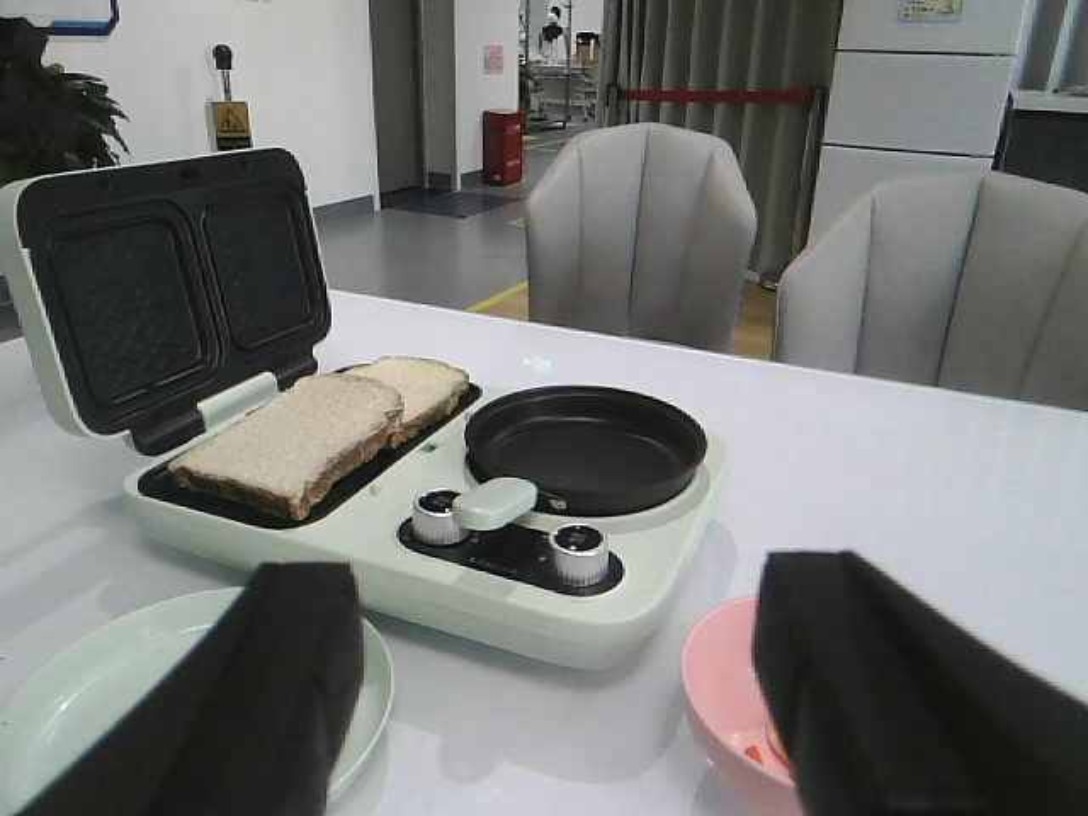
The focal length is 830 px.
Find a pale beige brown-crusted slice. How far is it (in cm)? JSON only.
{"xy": [281, 458], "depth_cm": 52.0}
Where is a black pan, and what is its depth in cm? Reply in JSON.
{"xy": [602, 451], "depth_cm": 58.9}
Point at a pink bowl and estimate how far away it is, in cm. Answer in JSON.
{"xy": [726, 709], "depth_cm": 41.3}
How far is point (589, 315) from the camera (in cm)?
186.6
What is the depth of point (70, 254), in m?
0.512
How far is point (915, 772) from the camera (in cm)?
7.0
